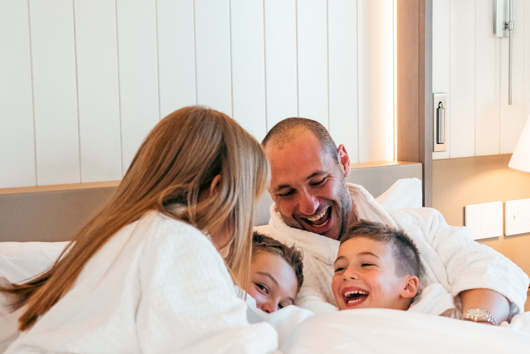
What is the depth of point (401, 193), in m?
1.92
